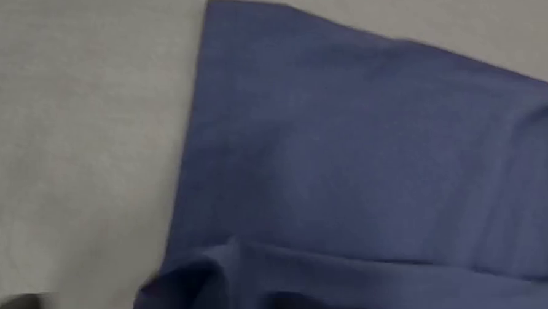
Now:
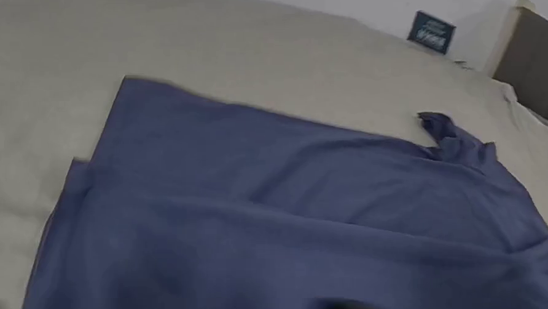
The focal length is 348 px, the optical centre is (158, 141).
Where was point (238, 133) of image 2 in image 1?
[427, 103]
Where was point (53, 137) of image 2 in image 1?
[91, 156]
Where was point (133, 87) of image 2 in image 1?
[228, 21]
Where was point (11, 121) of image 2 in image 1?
[9, 126]
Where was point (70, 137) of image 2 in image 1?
[125, 152]
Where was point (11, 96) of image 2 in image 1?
[10, 70]
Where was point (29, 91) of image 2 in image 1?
[40, 52]
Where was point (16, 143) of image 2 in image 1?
[20, 179]
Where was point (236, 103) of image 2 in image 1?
[403, 39]
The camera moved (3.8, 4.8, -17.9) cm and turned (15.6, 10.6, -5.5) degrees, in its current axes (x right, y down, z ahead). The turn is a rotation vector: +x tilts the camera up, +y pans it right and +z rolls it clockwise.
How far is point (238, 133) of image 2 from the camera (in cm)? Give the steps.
Match in image 1: (427, 103)
Lens distortion: too large to triangulate
Depth ≈ 36.8 cm
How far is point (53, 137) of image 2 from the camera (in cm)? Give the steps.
Match in image 1: (91, 156)
Lens distortion: small
With the camera's turn undone = (91, 156) rotated by (-15.6, -10.6, 5.5) degrees = (9, 248)
Parallax in y = 248 − 137 = 111 px
Pixels from centre = 248 − 141 = 107 px
Depth = (focal length × move down − pixels from centre × move ahead) ÷ parallax = (348 × 4.8 − 107 × (-17.9)) ÷ 111 = (1670.4 − (-1915.3)) ÷ 111 = 3585.7 ÷ 111 = 32.3 cm
